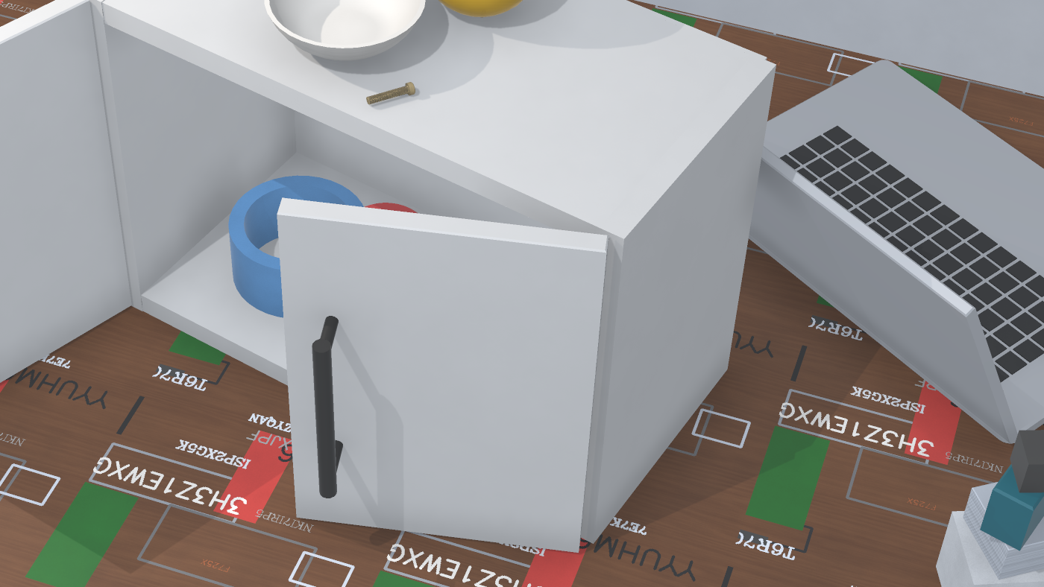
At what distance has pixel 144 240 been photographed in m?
1.447

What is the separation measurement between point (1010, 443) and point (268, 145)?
579 millimetres

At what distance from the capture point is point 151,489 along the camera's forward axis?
1.371 meters

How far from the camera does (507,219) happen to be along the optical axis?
1497mm

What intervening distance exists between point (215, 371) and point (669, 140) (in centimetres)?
40.5

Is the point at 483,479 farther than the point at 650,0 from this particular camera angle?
No

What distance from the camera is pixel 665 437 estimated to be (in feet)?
4.590

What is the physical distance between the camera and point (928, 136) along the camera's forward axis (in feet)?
5.357

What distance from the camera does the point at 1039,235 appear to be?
1558mm

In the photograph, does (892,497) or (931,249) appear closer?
(892,497)

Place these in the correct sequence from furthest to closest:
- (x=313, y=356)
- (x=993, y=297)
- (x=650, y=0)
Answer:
(x=650, y=0) > (x=993, y=297) > (x=313, y=356)

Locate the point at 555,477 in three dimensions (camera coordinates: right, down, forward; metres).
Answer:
(0.021, 0.115, 1.293)

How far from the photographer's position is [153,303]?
1.470 m

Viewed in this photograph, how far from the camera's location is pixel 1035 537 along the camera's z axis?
122.5 centimetres

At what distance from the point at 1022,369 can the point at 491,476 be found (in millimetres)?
410

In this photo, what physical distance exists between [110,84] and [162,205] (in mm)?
136

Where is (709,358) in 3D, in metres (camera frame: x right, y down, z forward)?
(0.128, 0.044, 1.414)

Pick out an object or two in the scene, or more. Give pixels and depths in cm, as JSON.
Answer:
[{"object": "laptop", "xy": [929, 214], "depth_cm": 156.9}, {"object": "bolt", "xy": [392, 93], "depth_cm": 122.9}]
